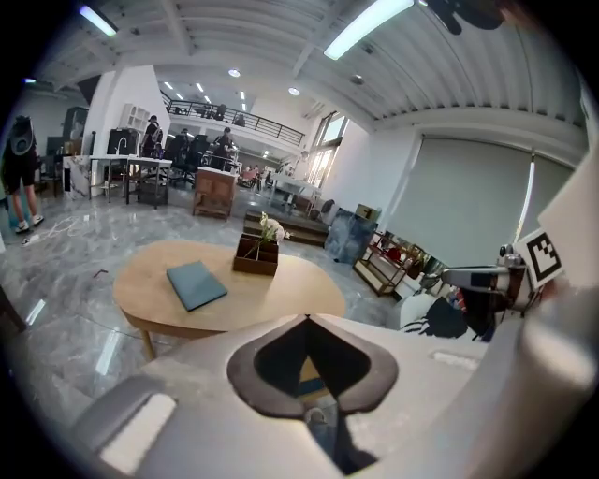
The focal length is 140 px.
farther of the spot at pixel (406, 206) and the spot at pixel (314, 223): the spot at pixel (314, 223)
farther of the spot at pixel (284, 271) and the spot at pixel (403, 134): the spot at pixel (403, 134)
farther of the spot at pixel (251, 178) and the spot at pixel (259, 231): the spot at pixel (251, 178)
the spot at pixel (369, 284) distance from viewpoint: 176 centimeters
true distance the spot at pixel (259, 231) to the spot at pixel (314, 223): 131 centimeters
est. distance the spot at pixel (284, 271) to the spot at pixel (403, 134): 283 centimeters
